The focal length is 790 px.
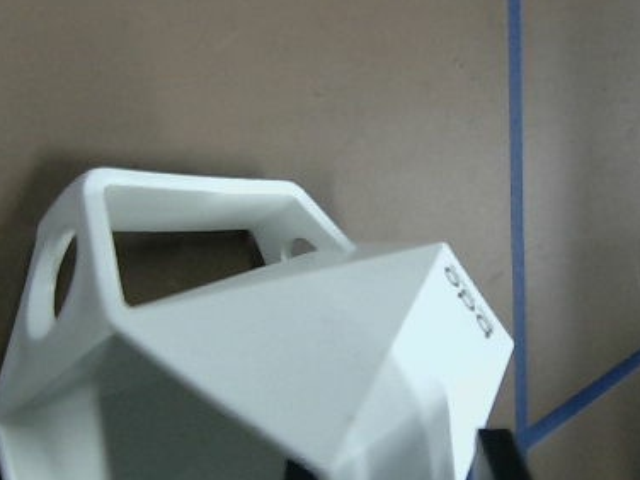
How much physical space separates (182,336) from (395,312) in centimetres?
4.8

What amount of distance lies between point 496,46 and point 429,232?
0.083m

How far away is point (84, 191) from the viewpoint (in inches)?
6.66

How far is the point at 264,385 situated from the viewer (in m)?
0.143

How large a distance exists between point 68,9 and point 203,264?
7.3 cm

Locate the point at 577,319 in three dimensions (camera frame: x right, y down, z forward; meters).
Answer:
(0.125, 0.038, 0.381)

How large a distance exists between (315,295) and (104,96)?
0.069m

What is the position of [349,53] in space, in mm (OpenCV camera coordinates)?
(9, -59, 244)

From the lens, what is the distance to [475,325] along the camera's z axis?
19.9 cm

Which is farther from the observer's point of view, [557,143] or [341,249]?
[557,143]

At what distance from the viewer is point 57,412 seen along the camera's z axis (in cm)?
17.4

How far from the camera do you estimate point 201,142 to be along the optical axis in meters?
0.207

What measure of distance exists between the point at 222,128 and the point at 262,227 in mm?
31

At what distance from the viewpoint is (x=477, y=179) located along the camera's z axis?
30.5cm

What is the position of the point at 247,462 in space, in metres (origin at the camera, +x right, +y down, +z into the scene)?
(-0.015, 0.047, 0.170)

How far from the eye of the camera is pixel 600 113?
1.252ft

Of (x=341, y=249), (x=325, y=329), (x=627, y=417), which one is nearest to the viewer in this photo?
(x=325, y=329)

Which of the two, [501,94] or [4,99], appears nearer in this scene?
[4,99]

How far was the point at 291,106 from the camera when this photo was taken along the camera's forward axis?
0.751 ft

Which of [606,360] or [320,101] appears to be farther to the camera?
[606,360]

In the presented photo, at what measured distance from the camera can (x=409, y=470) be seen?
150 millimetres

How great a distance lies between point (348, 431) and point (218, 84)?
108mm

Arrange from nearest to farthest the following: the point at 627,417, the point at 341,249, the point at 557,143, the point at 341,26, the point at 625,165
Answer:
the point at 341,249 < the point at 341,26 < the point at 557,143 < the point at 625,165 < the point at 627,417
